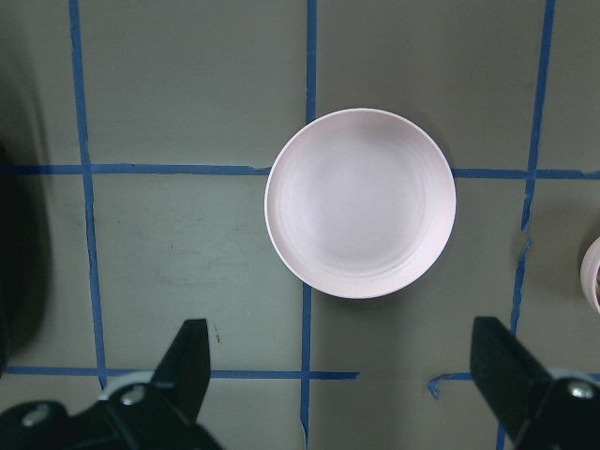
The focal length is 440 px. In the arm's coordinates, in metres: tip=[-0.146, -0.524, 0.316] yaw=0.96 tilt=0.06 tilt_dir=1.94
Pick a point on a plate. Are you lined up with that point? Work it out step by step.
Plate: pixel (361, 202)
Where the gripper would land: (315, 213)
Gap right in the image ≈ 0.049 m
Gap up in the image ≈ 0.011 m
Image right, in the arm's axes = (cos(yaw), sin(yaw)) = (cos(0.96), sin(0.96)) = (0.574, 0.819)
Image up, in the arm's axes = (-sin(yaw), cos(yaw)) = (-0.819, 0.574)
Move = gap right · image right + gap up · image up = 0.049 · (0.574, 0.819) + 0.011 · (-0.819, 0.574) = (0.019, 0.046) m
Goal = tip + move = (-0.146, -0.524) + (0.019, 0.046) = (-0.127, -0.478) m
Distance to move = √(0.019² + 0.046²) = 0.050 m
Lined up (within 0.02 m)? 0.050 ≥ 0.02, so no
